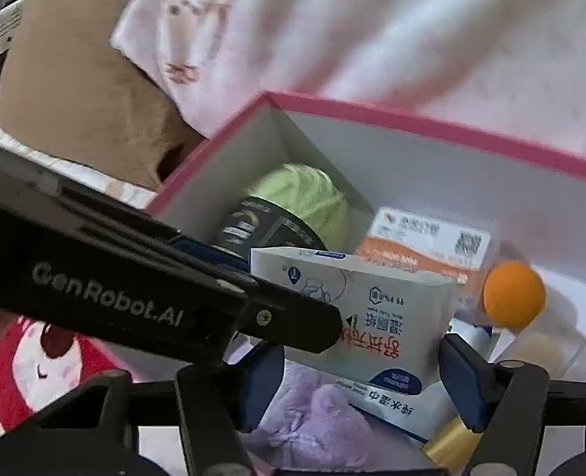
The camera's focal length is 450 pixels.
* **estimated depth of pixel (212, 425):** 7.0cm
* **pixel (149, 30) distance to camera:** 37.0cm
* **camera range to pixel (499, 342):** 25.4cm
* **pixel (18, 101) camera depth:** 58.8cm
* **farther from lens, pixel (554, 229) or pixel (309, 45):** pixel (309, 45)
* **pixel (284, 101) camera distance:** 30.5cm
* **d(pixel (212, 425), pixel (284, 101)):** 26.7cm
